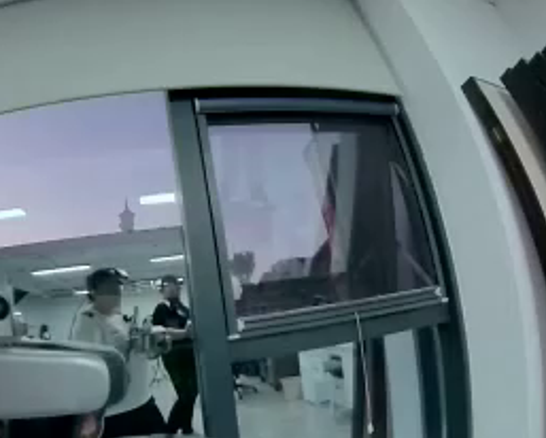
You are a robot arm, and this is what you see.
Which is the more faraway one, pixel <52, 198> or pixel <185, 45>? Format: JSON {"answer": "pixel <185, 45>"}
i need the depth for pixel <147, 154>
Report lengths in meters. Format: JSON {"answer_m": 0.945}
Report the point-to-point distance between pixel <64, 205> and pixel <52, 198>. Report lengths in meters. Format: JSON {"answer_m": 0.047}
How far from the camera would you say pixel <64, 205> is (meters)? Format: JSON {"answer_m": 0.817}
